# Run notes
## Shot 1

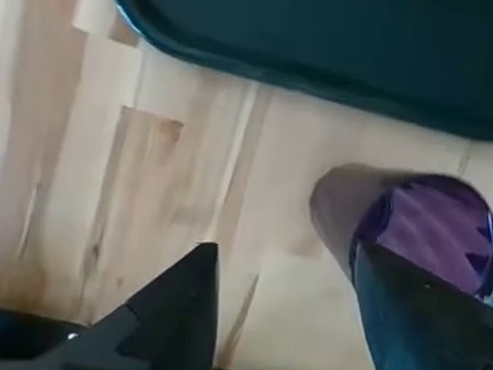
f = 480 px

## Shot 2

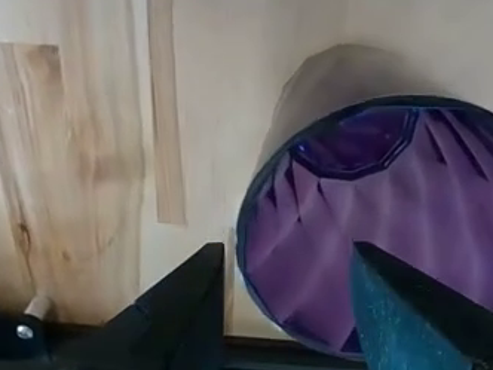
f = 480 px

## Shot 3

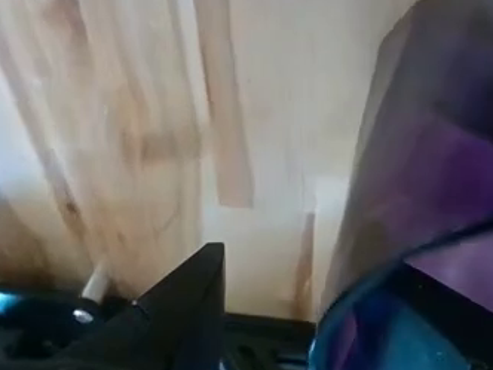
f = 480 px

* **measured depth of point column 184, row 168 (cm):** 21.9
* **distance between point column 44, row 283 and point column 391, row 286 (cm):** 27.0
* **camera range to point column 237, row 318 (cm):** 28.2
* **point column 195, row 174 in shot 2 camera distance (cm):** 26.0
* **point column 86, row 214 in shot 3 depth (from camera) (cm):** 25.3
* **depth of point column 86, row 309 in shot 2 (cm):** 31.2
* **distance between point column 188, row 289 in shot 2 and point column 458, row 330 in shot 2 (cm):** 4.2
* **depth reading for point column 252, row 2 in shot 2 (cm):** 21.6
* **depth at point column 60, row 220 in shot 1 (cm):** 34.5
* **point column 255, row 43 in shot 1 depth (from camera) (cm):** 34.0
